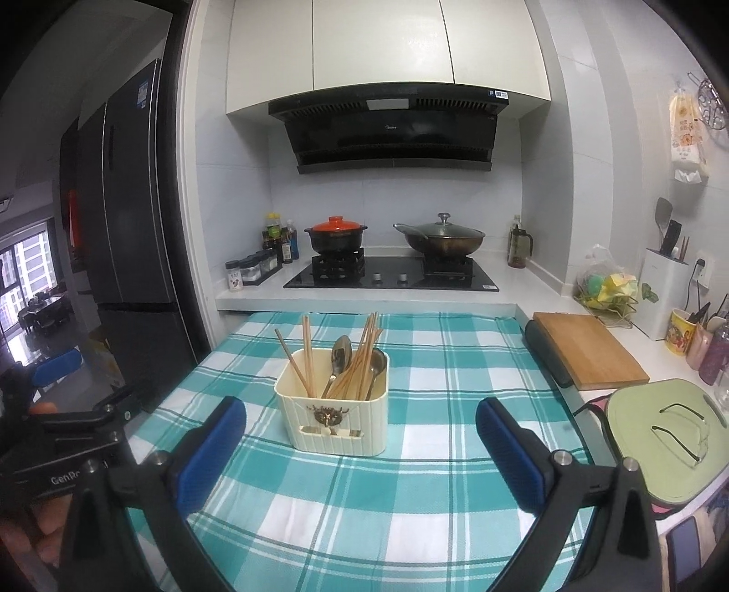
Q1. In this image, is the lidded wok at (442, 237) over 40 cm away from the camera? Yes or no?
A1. yes

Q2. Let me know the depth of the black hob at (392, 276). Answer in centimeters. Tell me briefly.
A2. 101.7 cm, roughly.

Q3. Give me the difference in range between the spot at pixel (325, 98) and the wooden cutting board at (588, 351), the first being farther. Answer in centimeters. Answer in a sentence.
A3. The gap is 31.3 cm.

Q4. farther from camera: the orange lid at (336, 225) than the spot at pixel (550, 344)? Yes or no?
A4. yes

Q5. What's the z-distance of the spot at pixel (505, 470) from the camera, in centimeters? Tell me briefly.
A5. Approximately 8.5 cm.

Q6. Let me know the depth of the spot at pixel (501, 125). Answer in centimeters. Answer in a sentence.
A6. The depth is 97.2 cm.

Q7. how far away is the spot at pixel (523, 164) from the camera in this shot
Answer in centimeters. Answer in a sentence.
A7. The spot at pixel (523, 164) sits about 100.9 cm away.

